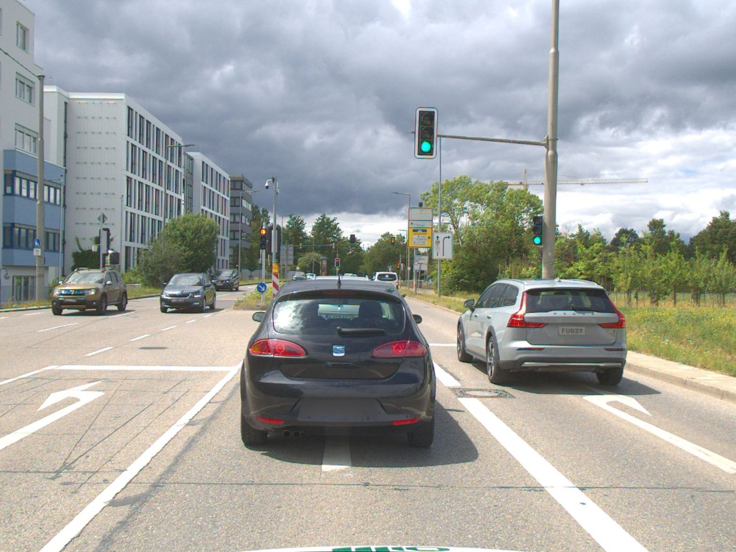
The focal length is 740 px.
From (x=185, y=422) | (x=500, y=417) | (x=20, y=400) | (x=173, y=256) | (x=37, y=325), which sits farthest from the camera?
(x=173, y=256)

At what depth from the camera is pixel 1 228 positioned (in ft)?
175

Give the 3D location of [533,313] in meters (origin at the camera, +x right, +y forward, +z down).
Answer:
(2.23, 10.07, 0.49)

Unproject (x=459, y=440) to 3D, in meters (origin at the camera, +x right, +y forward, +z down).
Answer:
(0.86, 7.06, 1.48)

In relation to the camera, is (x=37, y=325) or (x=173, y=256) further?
(x=173, y=256)

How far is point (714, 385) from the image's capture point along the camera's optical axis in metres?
9.94

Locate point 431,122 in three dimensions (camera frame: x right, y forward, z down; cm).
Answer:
(185, 2160, -425)

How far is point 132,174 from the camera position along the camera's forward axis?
78.9 meters

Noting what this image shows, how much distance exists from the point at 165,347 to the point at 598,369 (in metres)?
8.75

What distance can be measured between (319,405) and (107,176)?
7632 cm

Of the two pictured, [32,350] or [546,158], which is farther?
[546,158]

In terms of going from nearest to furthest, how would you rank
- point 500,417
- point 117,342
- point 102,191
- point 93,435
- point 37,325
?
1. point 93,435
2. point 500,417
3. point 117,342
4. point 37,325
5. point 102,191

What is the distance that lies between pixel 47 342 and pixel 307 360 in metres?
12.1

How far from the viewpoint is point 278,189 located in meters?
38.7

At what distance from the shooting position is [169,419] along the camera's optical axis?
306 inches

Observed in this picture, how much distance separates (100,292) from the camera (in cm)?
2675

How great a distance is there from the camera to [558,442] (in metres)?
6.91

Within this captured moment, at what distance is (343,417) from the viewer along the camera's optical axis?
5.90 meters

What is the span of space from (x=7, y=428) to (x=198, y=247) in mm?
53474

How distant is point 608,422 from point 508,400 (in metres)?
1.49

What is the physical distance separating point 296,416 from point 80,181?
77.0 meters

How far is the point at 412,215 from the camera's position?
67671 mm
